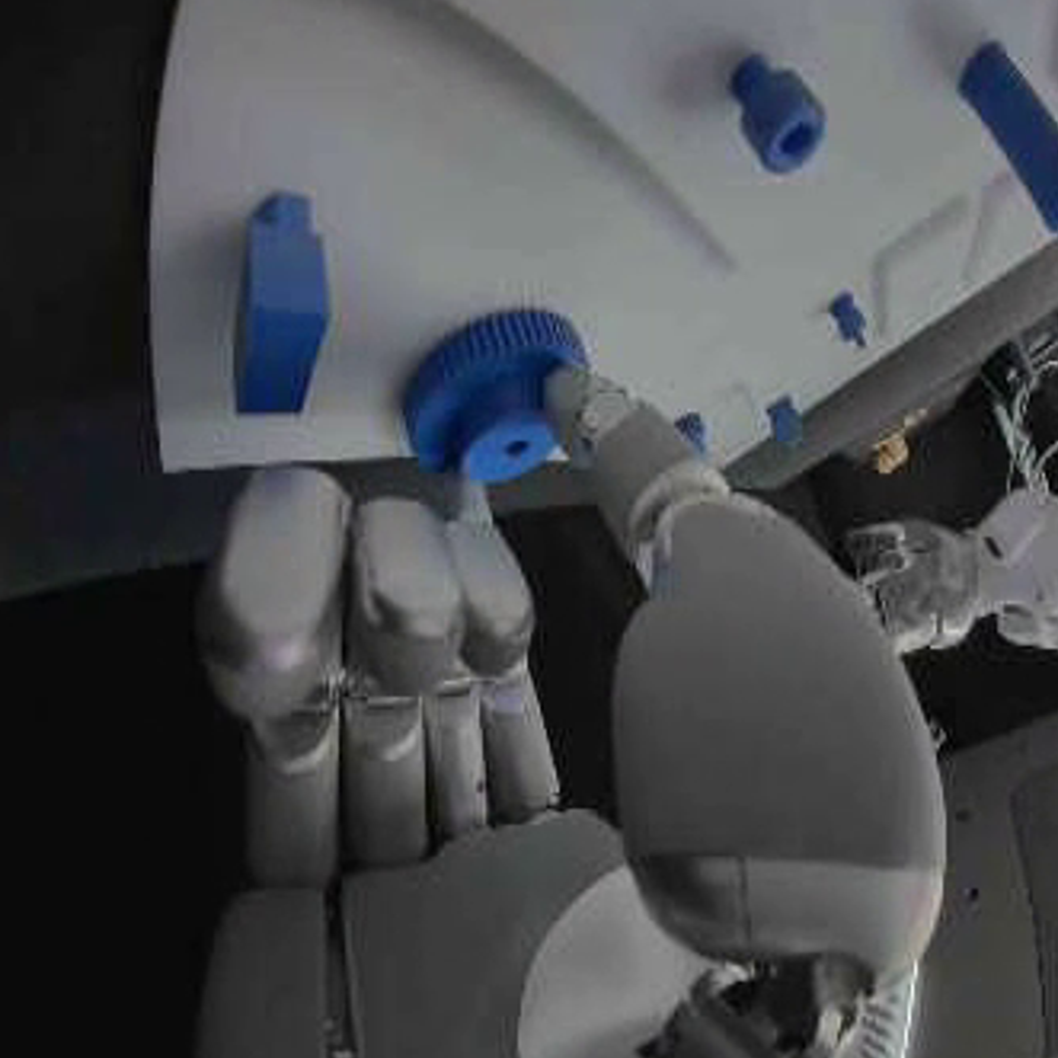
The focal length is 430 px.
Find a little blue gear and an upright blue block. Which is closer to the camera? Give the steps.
Little blue gear: at (487, 401), depth ≈ 11.6 cm
Upright blue block: at (286, 298), depth ≈ 5.1 cm
Comparison: 5.1 < 11.6
Closer: upright blue block
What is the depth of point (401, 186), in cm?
6.6
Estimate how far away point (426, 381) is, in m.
0.113
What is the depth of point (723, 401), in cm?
23.2
